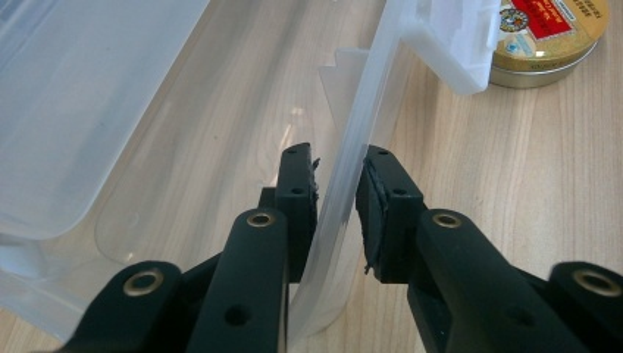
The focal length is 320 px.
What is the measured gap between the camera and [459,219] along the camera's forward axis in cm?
7.5

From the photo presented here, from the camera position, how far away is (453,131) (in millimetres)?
187

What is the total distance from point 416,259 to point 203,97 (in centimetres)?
20.8

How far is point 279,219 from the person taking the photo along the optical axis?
78mm

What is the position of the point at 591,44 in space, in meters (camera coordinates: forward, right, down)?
(0.165, 0.145, -0.069)

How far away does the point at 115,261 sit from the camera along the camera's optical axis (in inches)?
7.86

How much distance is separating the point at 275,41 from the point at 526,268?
0.220 metres

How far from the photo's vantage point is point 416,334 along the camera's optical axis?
0.490ft

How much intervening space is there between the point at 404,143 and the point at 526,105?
73 millimetres

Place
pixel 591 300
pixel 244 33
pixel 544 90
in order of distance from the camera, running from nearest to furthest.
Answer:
pixel 591 300 → pixel 544 90 → pixel 244 33

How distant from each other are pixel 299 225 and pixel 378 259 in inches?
0.91

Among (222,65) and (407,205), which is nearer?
(407,205)

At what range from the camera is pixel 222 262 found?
0.065 m

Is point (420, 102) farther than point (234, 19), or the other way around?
point (234, 19)

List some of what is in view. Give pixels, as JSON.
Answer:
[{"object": "box", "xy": [88, 111]}]

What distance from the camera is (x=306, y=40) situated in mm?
241

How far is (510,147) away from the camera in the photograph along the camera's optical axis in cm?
17.6

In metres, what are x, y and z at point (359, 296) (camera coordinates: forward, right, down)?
(0.162, 0.024, 0.061)
